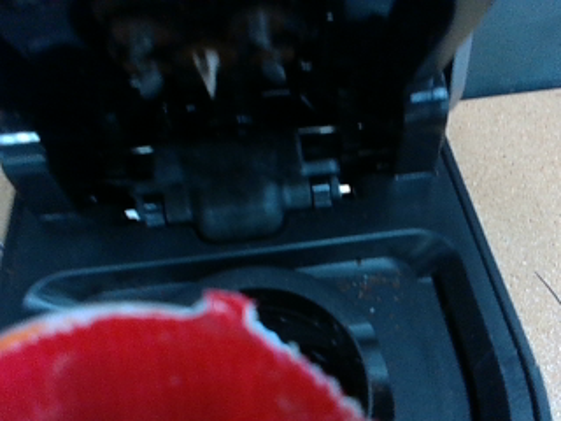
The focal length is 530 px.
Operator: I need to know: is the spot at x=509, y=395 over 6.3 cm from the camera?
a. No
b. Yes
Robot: b
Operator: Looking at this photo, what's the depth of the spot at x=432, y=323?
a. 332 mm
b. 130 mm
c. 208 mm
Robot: b
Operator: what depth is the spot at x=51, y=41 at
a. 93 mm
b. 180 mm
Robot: a
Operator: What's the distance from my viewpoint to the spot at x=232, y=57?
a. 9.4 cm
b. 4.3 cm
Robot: a
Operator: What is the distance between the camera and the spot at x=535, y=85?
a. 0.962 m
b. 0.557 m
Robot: b
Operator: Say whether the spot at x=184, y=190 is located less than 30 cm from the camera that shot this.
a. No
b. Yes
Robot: b
